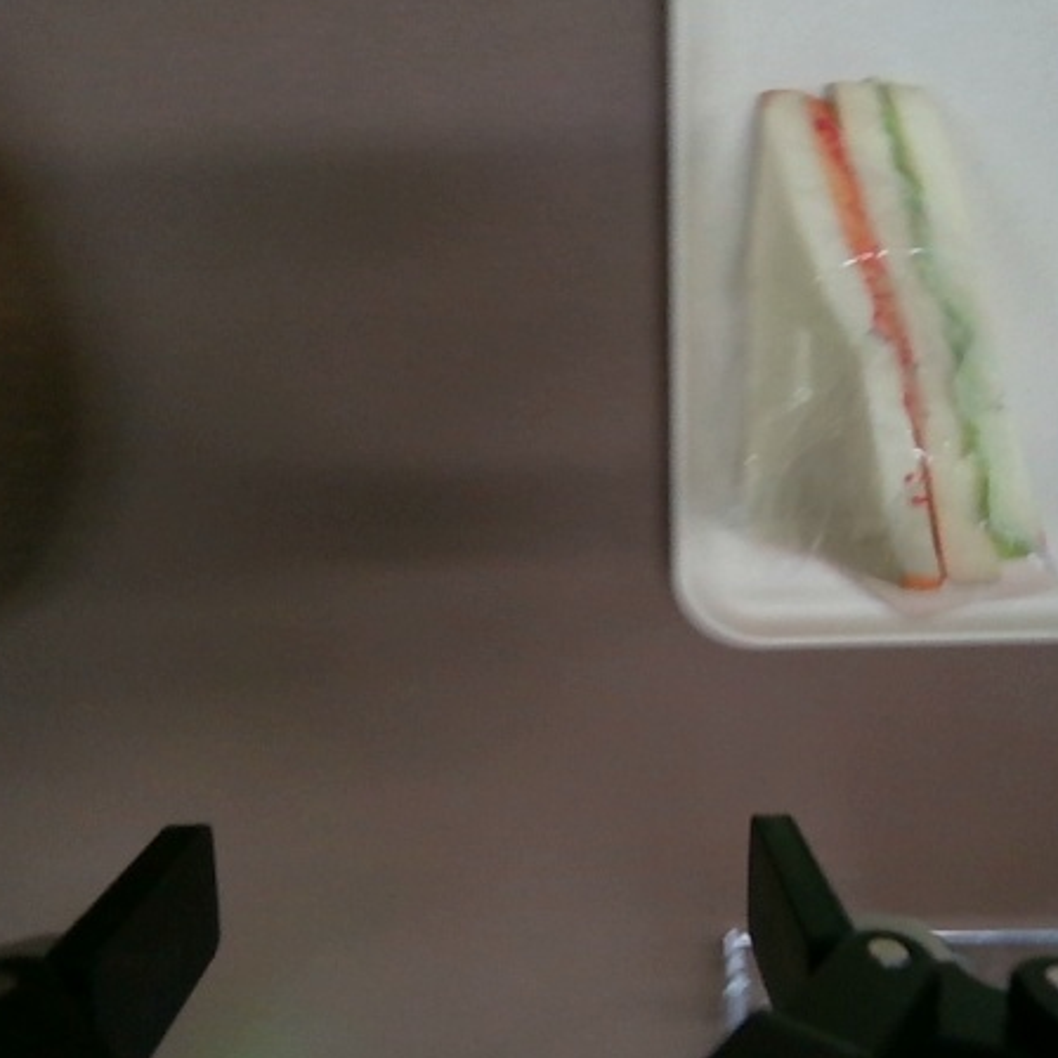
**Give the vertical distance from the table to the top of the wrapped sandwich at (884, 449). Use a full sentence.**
Measured up from the table, the highest point of the wrapped sandwich at (884, 449) is at 5.2 cm.

